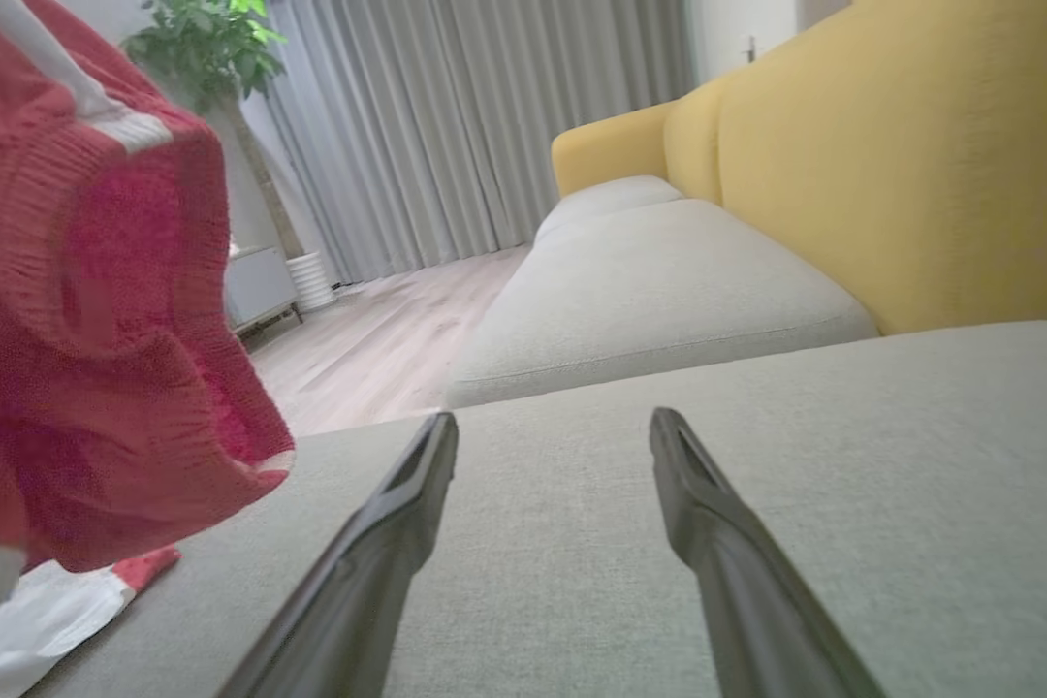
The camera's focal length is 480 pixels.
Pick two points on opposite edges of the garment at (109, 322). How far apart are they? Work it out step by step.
True size ≈ 16.2 cm
Edge pixels: (109, 45), (109, 563)
Size in pixels = 563 - 45 = 518 px
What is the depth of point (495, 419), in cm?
40.6
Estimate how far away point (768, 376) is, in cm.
36.9
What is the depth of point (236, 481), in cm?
15.3
